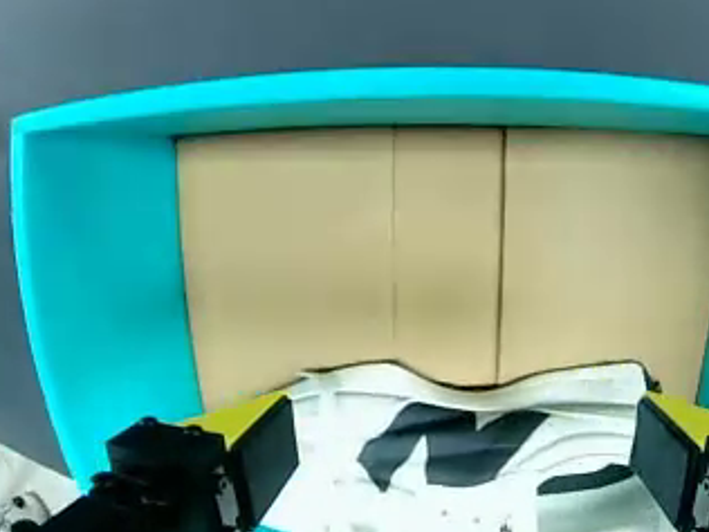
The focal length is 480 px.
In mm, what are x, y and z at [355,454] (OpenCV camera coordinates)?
(-3, 100, 239)

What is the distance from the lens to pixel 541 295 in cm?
26.2

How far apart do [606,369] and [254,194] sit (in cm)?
24.2

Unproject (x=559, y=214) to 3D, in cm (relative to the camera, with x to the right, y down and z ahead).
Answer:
(11.6, -2.9, 25.0)

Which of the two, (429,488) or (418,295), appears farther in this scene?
(418,295)

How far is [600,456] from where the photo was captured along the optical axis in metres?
0.19

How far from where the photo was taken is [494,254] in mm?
263

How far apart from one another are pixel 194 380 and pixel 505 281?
224 mm

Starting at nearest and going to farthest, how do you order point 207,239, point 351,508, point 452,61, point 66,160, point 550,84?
point 550,84 → point 66,160 → point 351,508 → point 452,61 → point 207,239

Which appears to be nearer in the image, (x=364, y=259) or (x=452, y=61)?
(x=452, y=61)

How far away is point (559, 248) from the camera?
0.25 meters

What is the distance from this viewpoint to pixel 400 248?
275 mm

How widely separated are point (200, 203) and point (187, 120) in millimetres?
113

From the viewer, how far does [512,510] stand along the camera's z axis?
0.19 m

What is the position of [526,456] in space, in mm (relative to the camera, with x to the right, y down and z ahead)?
(77, 93, 202)

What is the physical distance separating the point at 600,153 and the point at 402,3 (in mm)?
147

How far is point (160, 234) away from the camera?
0.930 feet

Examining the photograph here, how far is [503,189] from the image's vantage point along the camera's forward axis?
0.836ft

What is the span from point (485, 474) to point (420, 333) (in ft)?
0.33

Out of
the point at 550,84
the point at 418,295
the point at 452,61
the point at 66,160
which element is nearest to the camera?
the point at 550,84

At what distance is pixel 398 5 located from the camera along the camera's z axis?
24.8cm

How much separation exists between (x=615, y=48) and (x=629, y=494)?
0.26 metres

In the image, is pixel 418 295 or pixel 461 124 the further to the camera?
pixel 418 295
